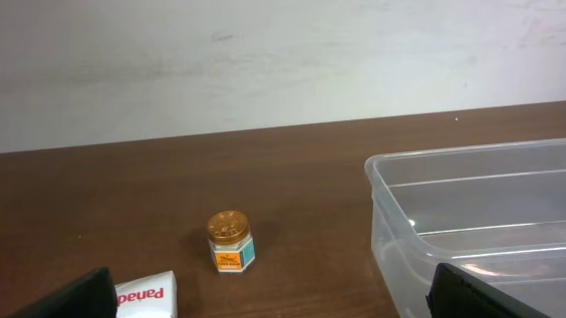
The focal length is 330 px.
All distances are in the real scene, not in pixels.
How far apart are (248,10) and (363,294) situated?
45.8 cm

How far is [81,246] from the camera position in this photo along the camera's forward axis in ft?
1.180

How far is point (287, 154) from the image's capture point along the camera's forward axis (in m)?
0.523

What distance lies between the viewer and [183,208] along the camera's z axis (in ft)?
1.353

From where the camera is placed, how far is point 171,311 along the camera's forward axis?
0.250 metres

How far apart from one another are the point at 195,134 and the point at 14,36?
12.77 inches

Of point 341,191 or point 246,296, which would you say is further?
point 341,191

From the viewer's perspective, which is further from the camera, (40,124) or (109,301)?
(40,124)

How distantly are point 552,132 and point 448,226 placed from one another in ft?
1.149

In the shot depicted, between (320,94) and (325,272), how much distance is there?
1.233 ft

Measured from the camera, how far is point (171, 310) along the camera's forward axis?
0.821 feet

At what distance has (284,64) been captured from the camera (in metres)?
0.578

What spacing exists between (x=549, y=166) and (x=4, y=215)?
640 millimetres

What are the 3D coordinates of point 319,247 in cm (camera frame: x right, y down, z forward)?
(3.8, 9.2, 33.9)

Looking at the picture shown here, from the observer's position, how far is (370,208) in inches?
15.38

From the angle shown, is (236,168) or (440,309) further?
(236,168)

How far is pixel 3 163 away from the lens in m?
0.562

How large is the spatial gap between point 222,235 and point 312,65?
1.279 ft

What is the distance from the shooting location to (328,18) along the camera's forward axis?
1.810 ft

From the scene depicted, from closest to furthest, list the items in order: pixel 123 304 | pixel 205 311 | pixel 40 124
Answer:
pixel 123 304
pixel 205 311
pixel 40 124

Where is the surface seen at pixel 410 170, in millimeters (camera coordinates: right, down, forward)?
(117, 10, 299)

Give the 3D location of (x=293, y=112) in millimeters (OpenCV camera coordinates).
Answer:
(19, -87, 619)

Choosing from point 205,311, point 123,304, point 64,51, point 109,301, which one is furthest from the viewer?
point 64,51
